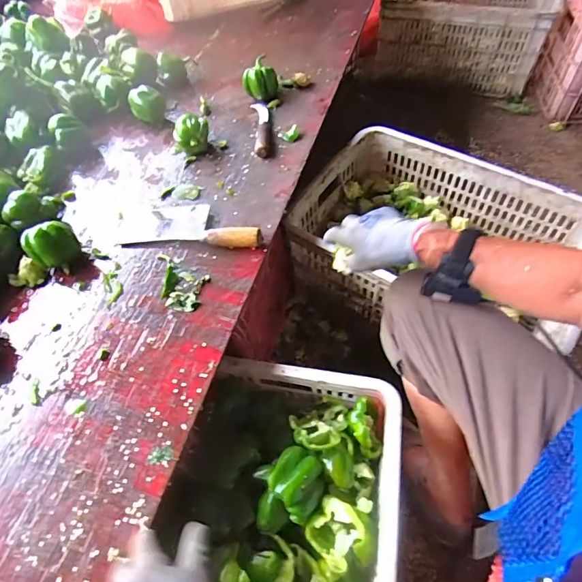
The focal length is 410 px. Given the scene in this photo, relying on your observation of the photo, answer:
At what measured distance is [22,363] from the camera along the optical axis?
589mm

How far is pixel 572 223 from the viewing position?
0.79 meters

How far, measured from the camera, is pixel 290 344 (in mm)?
968

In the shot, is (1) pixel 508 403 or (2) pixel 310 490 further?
(2) pixel 310 490

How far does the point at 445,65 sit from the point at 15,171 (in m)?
1.28

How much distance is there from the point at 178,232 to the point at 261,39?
679mm

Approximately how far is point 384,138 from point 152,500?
2.628ft

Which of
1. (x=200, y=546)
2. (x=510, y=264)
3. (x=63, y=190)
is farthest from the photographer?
(x=63, y=190)

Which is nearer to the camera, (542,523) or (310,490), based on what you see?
(542,523)

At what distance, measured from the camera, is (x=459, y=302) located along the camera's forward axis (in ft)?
1.69

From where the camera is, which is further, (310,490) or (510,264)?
(310,490)

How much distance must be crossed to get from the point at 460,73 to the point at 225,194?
1026 mm

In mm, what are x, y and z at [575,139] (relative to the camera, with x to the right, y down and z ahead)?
(856, -456, 1237)

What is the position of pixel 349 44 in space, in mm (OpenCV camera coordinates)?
(132, -560, 934)

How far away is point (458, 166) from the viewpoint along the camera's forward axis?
0.84 metres

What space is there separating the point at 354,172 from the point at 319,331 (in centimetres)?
37.1

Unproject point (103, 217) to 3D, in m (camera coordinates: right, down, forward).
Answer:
(-0.334, -0.132, 0.734)

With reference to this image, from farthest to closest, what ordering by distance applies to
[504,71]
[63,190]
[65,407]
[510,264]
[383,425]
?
[504,71]
[63,190]
[383,425]
[65,407]
[510,264]

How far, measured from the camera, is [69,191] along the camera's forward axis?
78.2 centimetres

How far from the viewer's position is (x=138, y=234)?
703mm

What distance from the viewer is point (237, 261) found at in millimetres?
652

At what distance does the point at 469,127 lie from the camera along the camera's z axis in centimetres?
136.2

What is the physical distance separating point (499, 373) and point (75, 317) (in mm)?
601
